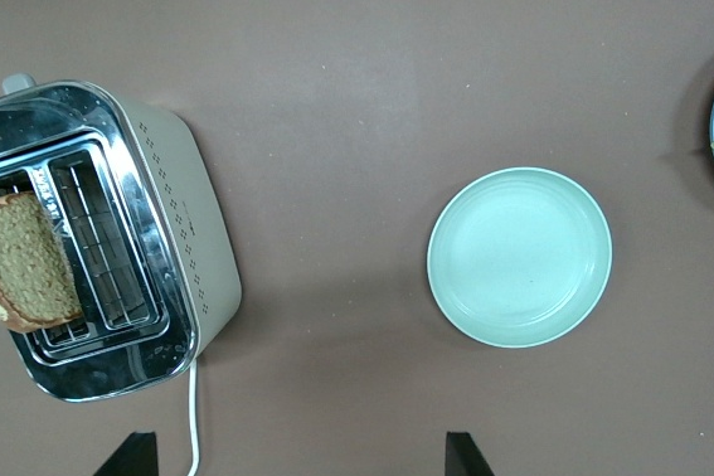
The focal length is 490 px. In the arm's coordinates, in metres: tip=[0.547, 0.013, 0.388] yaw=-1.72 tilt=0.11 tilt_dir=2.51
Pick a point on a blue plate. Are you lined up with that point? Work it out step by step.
Blue plate: pixel (521, 244)
Going straight down, the gripper lands at: (343, 247)
Error right in the image: about 0.199 m
Error up in the image: about 0.002 m
Image right, in the arm's axes = (cos(yaw), sin(yaw)) = (cos(-1.72), sin(-1.72)) = (-0.149, -0.989)
Image up, in the arm's axes = (-sin(yaw), cos(yaw)) = (0.989, -0.149)
Move = error right * image right + error up * image up = 0.199 * (-0.149, -0.989) + 0.002 * (0.989, -0.149) = (-0.028, -0.197) m
Target = tip + move = (0.547, 0.013) + (-0.028, -0.197) = (0.519, -0.184) m
Distance to move = sqrt((-0.028)^2 + (-0.197)^2) = 0.199 m
Lined up (within 0.02 m)? 0.199 >= 0.02, so no
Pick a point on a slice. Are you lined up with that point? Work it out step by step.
Slice: pixel (11, 255)
Going straight down, the gripper lands at: (343, 247)
Error right in the image: about -0.238 m
Error up in the image: about 0.031 m
Image right, in the arm's axes = (cos(yaw), sin(yaw)) = (cos(-1.72), sin(-1.72)) = (-0.149, -0.989)
Image up, in the arm's axes = (-sin(yaw), cos(yaw)) = (0.989, -0.149)
Move = error right * image right + error up * image up = -0.238 * (-0.149, -0.989) + 0.031 * (0.989, -0.149) = (0.066, 0.231) m
Target = tip + move = (0.547, 0.013) + (0.066, 0.231) = (0.613, 0.244) m
Distance to move = sqrt(0.066^2 + 0.231^2) = 0.240 m
Lined up (within 0.02 m)? 0.240 >= 0.02, so no
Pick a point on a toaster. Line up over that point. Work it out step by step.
Toaster: pixel (112, 166)
Going straight down, the gripper lands at: (343, 247)
Error right in the image: about -0.168 m
Error up in the image: about 0.093 m
Image right, in the arm's axes = (cos(yaw), sin(yaw)) = (cos(-1.72), sin(-1.72)) = (-0.149, -0.989)
Image up, in the arm's axes = (-sin(yaw), cos(yaw)) = (0.989, -0.149)
Move = error right * image right + error up * image up = -0.168 * (-0.149, -0.989) + 0.093 * (0.989, -0.149) = (0.117, 0.152) m
Target = tip + move = (0.547, 0.013) + (0.117, 0.152) = (0.664, 0.165) m
Distance to move = sqrt(0.117^2 + 0.152^2) = 0.192 m
Lined up before the move (within 0.02 m)? 0.192 >= 0.02, so no
